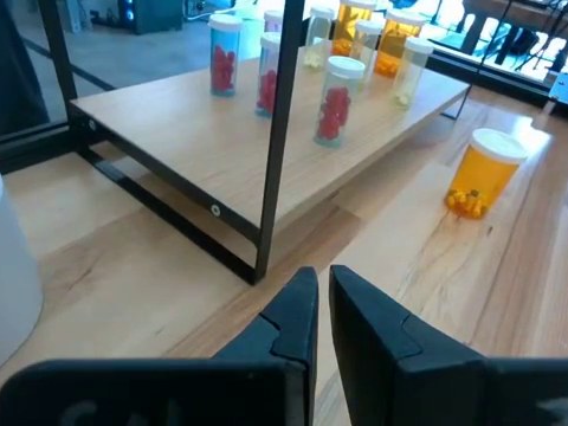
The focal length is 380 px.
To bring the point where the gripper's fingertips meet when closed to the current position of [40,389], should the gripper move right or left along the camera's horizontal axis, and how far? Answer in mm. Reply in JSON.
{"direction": "left", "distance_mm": 34}

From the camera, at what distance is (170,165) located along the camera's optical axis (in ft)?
0.78

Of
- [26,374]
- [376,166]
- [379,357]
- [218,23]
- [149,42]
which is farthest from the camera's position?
[149,42]

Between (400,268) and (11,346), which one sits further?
(400,268)

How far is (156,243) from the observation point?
0.25 m

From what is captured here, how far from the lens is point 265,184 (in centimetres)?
18.2

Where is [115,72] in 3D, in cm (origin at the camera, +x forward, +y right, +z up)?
(214.5, -94.4, 78.5)

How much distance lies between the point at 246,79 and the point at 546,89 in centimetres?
51.9

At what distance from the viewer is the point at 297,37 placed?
132 millimetres

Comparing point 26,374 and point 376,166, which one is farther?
point 376,166

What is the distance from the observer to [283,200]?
22.6 centimetres

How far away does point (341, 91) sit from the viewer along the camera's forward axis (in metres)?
0.27

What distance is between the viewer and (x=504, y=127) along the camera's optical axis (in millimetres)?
504

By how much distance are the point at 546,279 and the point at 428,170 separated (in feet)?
0.48

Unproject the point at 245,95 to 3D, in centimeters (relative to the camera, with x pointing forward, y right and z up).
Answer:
(33.9, -3.4, 10.4)

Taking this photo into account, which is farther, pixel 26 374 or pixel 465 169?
pixel 465 169

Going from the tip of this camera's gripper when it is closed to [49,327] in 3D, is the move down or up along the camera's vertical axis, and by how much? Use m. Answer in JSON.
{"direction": "down", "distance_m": 0.037}

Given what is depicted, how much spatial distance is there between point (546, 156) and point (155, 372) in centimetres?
53.4

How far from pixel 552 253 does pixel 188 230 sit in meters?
0.28

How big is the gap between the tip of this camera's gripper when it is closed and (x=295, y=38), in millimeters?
84

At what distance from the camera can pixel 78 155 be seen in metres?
0.30

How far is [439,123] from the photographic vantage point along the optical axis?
483 mm

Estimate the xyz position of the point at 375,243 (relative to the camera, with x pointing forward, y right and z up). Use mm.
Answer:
(282, 68, -22)

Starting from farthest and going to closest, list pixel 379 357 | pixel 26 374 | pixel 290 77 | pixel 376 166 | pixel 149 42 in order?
1. pixel 149 42
2. pixel 376 166
3. pixel 290 77
4. pixel 379 357
5. pixel 26 374

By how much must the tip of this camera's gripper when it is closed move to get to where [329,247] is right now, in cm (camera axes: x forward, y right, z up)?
(16.0, 2.1, -0.4)

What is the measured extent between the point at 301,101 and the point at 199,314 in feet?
0.72

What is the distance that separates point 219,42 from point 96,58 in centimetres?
236.6
